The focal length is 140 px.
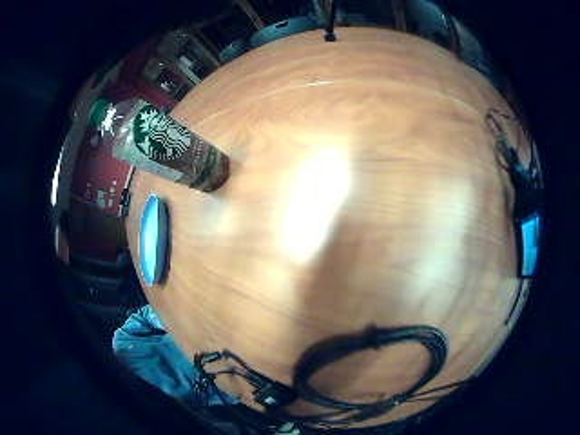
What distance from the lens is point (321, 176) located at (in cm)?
11.5

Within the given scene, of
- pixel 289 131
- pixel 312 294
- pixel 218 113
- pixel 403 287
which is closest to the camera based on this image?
pixel 403 287

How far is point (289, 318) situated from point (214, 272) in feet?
0.342

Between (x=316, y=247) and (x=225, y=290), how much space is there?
121 millimetres

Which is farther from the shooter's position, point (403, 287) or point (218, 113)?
point (218, 113)

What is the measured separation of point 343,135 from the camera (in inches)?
4.44

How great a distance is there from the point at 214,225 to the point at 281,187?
100 millimetres

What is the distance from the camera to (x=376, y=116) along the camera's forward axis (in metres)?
0.102

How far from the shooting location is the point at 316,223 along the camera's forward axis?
110 mm

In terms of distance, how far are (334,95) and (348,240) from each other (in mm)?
158

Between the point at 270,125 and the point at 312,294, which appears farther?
the point at 270,125

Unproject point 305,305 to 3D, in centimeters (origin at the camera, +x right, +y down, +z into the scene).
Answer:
(0.9, 8.0, 10.0)

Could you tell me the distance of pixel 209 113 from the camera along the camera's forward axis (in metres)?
0.230

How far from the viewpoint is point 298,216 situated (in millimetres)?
117

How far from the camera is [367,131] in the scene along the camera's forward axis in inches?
4.10

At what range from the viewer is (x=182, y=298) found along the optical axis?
16.4cm

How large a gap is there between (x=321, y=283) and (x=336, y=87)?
0.210m

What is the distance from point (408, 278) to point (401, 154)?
0.096m

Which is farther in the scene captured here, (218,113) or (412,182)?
(218,113)

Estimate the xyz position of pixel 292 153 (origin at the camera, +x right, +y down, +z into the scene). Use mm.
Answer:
(-2, -57, 131)

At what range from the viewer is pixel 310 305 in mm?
98

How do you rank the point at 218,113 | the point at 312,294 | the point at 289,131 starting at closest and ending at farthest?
the point at 312,294
the point at 289,131
the point at 218,113

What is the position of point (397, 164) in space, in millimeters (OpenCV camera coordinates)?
(83, -36, 89)
